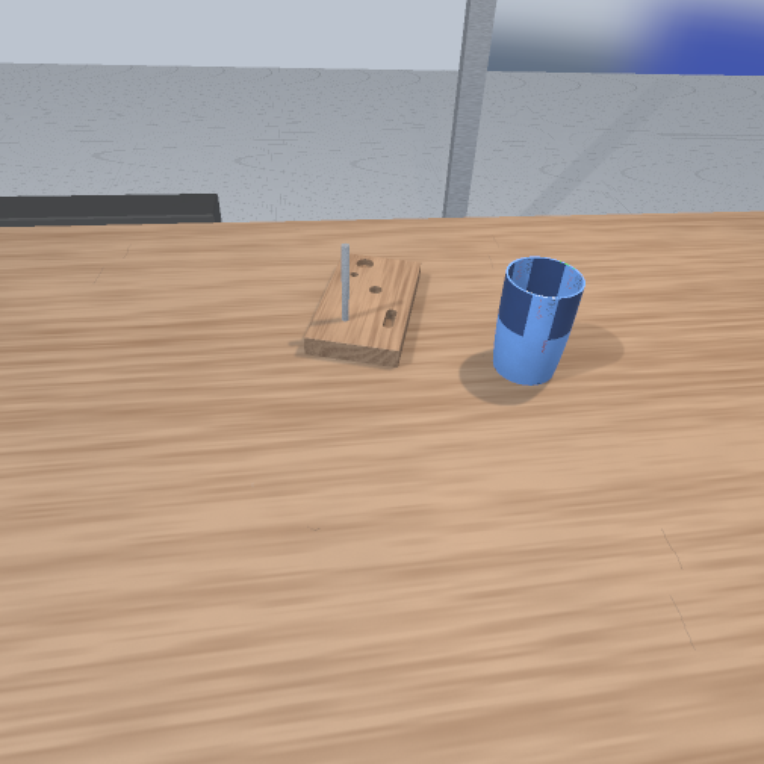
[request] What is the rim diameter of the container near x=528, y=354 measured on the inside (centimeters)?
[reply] 4.4
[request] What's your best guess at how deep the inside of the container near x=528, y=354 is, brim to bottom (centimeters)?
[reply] 6.4
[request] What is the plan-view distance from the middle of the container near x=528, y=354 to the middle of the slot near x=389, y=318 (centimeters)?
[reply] 9.4
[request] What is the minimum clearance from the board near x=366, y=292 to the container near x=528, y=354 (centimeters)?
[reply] 6.0
